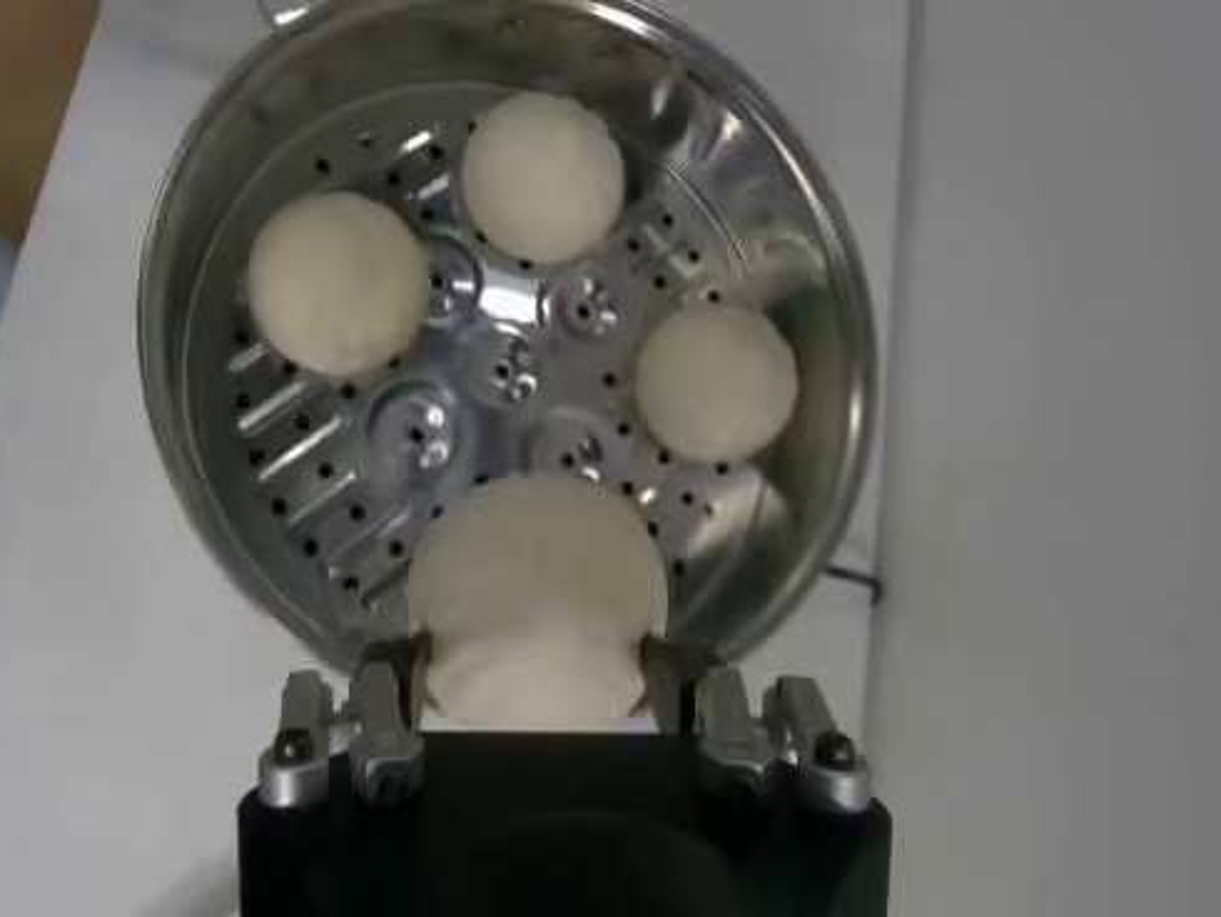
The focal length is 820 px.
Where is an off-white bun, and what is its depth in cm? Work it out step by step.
Pixel: (335, 252)
Endpoints: (338, 193), (338, 375)
Apparent size = 375 − 193 = 182 px
Physical size ≈ 7.6 cm
Depth = focal length × physical size ÷ apparent size = 820 × 7.6 ÷ 182 = 34.2 cm
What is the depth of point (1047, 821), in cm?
43.1
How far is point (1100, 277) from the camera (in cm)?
46.6
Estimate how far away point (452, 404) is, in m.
0.378
